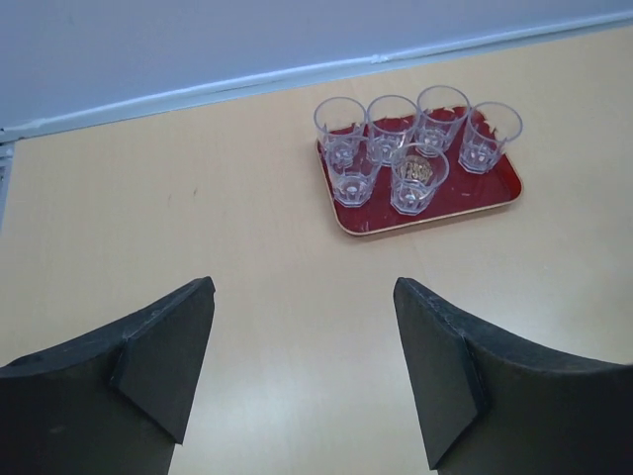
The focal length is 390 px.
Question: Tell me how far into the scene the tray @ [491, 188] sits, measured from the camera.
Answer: Maybe 0.493 metres.

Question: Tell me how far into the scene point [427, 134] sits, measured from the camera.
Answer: Maybe 0.495 metres.

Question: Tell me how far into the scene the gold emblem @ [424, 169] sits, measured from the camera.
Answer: Maybe 0.507 metres.

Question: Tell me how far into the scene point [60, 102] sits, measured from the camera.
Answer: Maybe 0.573 metres.

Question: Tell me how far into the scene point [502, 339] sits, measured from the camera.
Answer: Maybe 0.085 metres.

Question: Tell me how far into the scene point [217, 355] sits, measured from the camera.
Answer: Maybe 0.411 metres.

